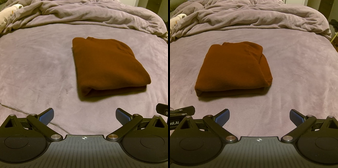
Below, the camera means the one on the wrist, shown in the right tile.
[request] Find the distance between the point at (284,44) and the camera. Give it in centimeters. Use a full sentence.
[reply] Relative to the camera, the point at (284,44) sits at a depth of 42.9 centimeters.
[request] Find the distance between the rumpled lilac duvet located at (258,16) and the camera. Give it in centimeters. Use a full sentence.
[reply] Relative to the camera, the rumpled lilac duvet located at (258,16) sits at a depth of 51.3 centimeters.
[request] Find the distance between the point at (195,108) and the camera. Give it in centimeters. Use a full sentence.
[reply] Relative to the camera, the point at (195,108) sits at a depth of 25.6 centimeters.
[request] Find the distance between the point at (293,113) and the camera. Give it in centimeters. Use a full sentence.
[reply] Relative to the camera, the point at (293,113) sits at a depth of 11.2 centimeters.
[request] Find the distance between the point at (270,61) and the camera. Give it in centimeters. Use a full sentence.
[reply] Relative to the camera, the point at (270,61) sits at a depth of 36.5 centimeters.
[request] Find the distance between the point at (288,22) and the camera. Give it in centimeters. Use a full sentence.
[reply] Relative to the camera, the point at (288,22) sits at a depth of 52.6 centimeters.
